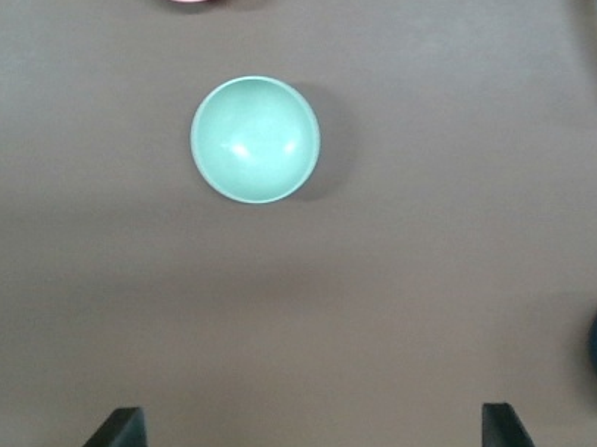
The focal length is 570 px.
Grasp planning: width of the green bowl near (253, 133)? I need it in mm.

140 mm.

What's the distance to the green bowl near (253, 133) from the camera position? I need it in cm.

65.4 cm.

